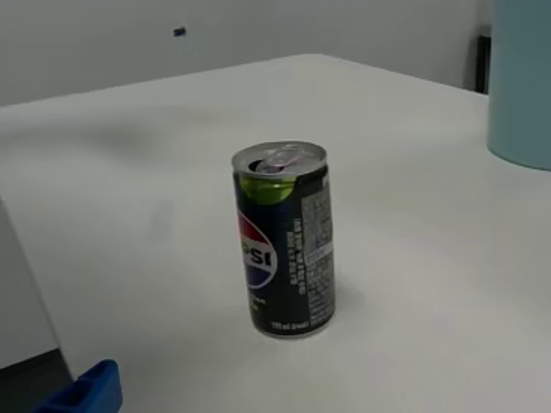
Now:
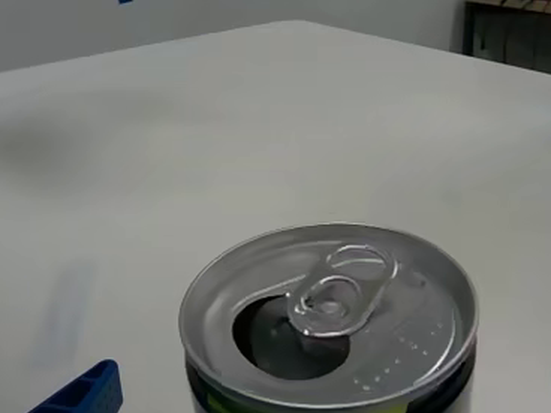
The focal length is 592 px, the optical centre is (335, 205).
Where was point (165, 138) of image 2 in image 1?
[216, 135]
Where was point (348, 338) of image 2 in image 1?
[283, 166]
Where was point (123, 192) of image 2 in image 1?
[190, 164]
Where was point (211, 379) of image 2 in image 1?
[240, 171]
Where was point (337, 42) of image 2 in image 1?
[347, 73]
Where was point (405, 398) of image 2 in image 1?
[295, 175]
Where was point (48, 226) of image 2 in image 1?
[146, 180]
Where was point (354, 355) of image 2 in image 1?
[284, 168]
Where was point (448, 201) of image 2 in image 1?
[392, 173]
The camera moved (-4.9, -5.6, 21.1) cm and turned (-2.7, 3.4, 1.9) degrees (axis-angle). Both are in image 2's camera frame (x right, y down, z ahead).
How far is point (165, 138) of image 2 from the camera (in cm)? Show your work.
Same point in image 1: (216, 135)
Lens distortion: small
Without the rotation = (216, 135) rotated by (2.7, -3.4, -1.9) degrees = (175, 110)
Parallax in y = 110 - 138 = -28 px
Pixels from centre = 110 - 205 = -95 px
Depth = (focal length · move down - pixels from centre · move ahead) / parallax = (592 · (-5.6) - (-95) · 21.1) / (-28) = (-3315.2 - (-2004.5)) / (-28) = -1310.7 / (-28) = 46.8 cm
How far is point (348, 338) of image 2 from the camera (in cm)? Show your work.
Same point in image 1: (283, 166)
Lens distortion: small
Without the rotation = (283, 166) rotated by (2.7, -3.4, -1.9) degrees = (245, 140)
Parallax in y = 140 - 338 = -198 px
Pixels from centre = 140 - 205 = -65 px
Depth = (focal length · move down - pixels from centre · move ahead) / parallax = (592 · (-5.6) - (-65) · 21.1) / (-198) = (-3315.2 - (-1371.5)) / (-198) = -1943.7 / (-198) = 9.8 cm
